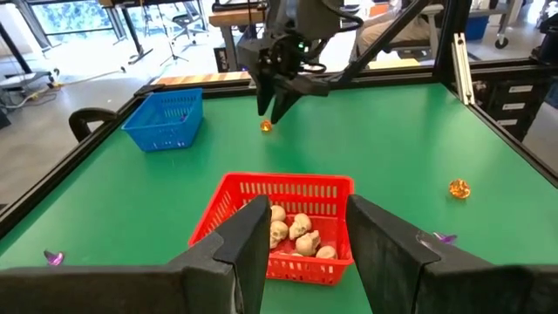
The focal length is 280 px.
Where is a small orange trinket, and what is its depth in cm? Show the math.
Pixel: (459, 190)
Edge pixels: (452, 181), (466, 196)
Size in the image = √((466 - 452)² + (196 - 181)²) = 21 px
True size ≈ 2.4 cm
Distance from the camera = focal length × true size / size in the image = 280 × 2.4 / 21 = 32.0 cm
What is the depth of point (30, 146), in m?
2.118
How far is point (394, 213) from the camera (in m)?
0.339
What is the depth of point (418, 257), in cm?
6.0
